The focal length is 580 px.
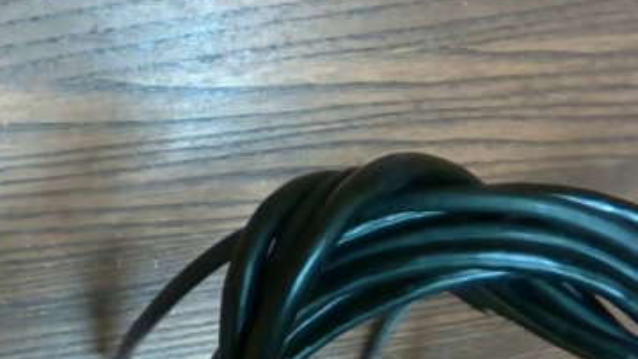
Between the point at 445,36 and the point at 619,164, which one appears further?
the point at 619,164

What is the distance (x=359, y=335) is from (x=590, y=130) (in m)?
0.131

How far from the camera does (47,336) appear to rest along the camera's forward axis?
19.1 centimetres

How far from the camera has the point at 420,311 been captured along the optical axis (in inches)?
9.53

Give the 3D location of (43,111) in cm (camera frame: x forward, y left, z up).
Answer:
(18.5, 9.3, 2.3)

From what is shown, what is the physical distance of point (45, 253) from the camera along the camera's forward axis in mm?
189

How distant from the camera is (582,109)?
26.0 cm

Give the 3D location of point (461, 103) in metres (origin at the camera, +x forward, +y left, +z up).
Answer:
(0.240, -0.055, 0.029)

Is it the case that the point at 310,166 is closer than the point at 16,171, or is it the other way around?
the point at 16,171

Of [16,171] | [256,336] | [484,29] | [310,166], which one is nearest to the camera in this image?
[256,336]

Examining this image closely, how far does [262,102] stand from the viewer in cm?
21.1

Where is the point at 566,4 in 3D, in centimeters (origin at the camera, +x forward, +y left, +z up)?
(25.2, -9.8, 7.0)

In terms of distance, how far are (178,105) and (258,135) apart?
0.102 feet

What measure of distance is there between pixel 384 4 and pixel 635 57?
118 millimetres

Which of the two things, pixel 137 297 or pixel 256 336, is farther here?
pixel 137 297

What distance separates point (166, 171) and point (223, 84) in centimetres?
3.7

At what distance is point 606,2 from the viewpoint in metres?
0.259

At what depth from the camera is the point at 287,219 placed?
10.3 cm

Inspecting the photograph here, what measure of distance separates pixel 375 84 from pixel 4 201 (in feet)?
0.462

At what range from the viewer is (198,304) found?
209 mm

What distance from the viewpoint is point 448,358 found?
24.9cm

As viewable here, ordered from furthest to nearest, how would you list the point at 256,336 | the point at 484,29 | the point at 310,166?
the point at 484,29
the point at 310,166
the point at 256,336

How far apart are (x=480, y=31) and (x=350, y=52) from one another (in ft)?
0.181
